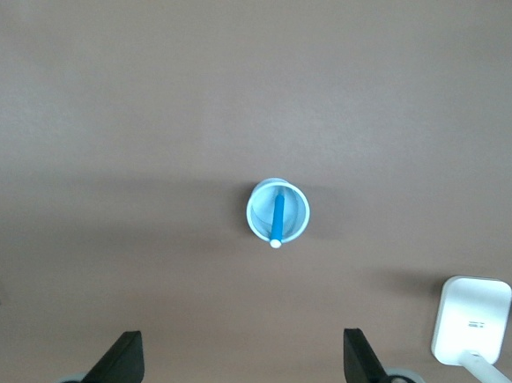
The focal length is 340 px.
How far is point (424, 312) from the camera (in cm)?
62.0
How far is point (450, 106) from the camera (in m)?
0.56
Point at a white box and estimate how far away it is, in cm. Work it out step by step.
Location: (472, 318)
Opposite edges: (465, 351), (480, 278)
Span in the image = sqrt((480 - 465)^2 + (351 - 278)^2) = 75 px
Actual span: about 13.9 cm
Depth = focal length * actual span / span in the image = 340 * 13.9 / 75 = 63.0 cm
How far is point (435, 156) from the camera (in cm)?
57.3
